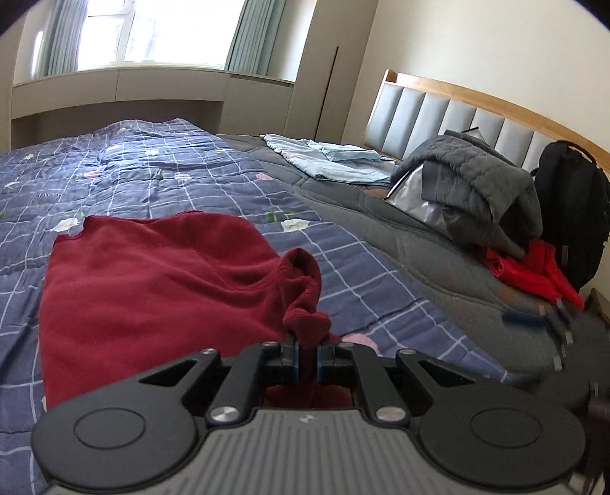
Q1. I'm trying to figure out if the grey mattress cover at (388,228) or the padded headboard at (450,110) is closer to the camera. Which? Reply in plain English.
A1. In the comparison between the grey mattress cover at (388,228) and the padded headboard at (450,110), the closer to the camera is the grey mattress cover.

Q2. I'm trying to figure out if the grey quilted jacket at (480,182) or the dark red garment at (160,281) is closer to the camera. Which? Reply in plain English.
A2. In the comparison between the grey quilted jacket at (480,182) and the dark red garment at (160,281), the closer to the camera is the dark red garment.

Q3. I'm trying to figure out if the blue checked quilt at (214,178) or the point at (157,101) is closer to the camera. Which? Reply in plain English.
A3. In the comparison between the blue checked quilt at (214,178) and the point at (157,101), the closer to the camera is the blue checked quilt at (214,178).

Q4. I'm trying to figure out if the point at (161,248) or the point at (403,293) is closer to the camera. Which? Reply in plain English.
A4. In the comparison between the point at (161,248) and the point at (403,293), the closer to the camera is the point at (161,248).

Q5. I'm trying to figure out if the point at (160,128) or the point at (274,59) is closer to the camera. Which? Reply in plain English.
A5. In the comparison between the point at (160,128) and the point at (274,59), the closer to the camera is the point at (160,128).

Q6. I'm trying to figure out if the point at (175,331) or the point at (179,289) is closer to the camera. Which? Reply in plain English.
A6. In the comparison between the point at (175,331) and the point at (179,289), the closer to the camera is the point at (175,331).

